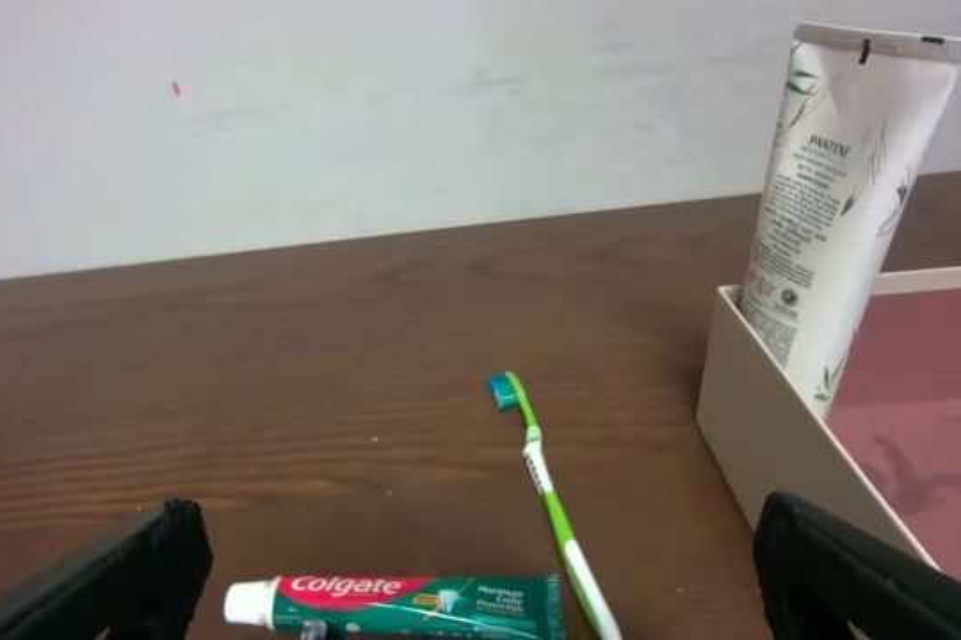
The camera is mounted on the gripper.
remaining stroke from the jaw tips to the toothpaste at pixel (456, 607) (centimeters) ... 9
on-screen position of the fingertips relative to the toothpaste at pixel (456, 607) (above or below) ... above
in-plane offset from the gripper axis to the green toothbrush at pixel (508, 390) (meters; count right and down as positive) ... 0.03, 0.13
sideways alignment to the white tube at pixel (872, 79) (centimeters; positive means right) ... 15
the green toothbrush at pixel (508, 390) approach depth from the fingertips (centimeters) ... 25
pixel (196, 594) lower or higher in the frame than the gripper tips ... lower
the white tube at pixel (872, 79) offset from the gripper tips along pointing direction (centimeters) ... 15
